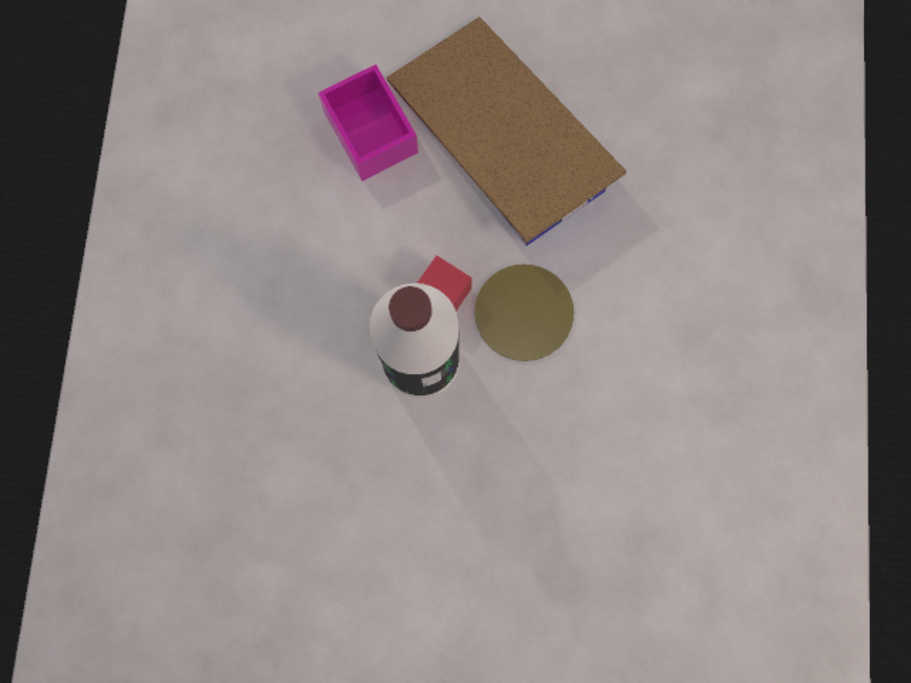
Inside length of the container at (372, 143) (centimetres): 7.0 cm
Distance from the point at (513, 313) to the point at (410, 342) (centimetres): 18.8 cm
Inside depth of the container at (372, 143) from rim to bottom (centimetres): 3.6 cm
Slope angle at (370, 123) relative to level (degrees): 0°
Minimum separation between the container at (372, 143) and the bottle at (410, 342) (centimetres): 14.5 cm
